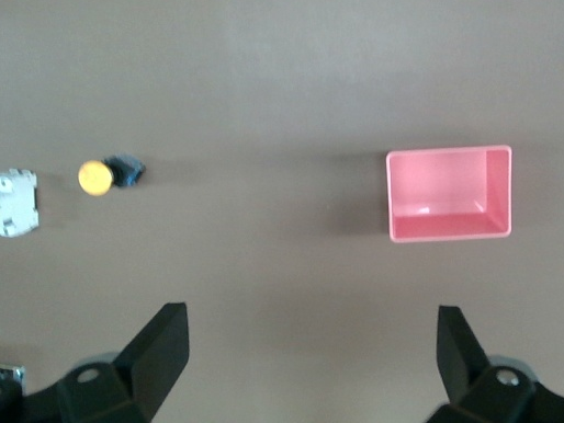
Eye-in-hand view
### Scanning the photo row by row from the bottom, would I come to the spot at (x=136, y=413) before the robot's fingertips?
yes

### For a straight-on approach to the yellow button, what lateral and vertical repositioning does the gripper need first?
left 27.6 cm / up 0.8 cm

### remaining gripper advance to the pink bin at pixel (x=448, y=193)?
39.7 cm

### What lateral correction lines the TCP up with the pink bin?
right 15.1 cm

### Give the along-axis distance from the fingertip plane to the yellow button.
33.1 cm

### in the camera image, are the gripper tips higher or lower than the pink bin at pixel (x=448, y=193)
lower

